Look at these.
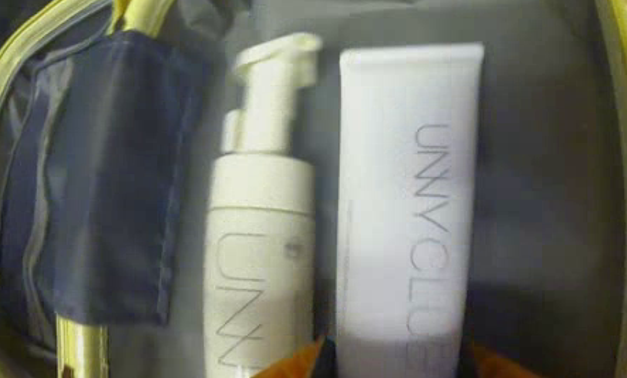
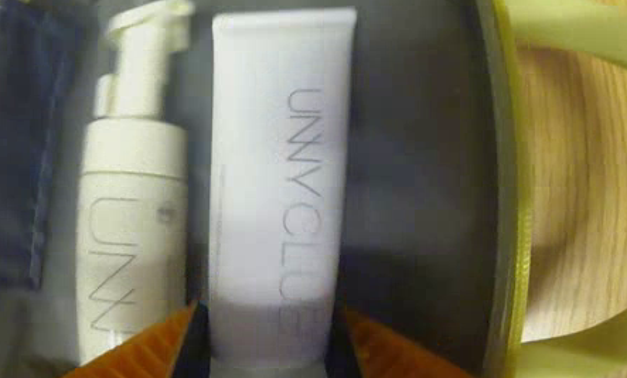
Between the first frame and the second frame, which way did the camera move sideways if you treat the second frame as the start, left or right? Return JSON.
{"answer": "left"}
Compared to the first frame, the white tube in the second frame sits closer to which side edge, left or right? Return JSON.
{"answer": "left"}
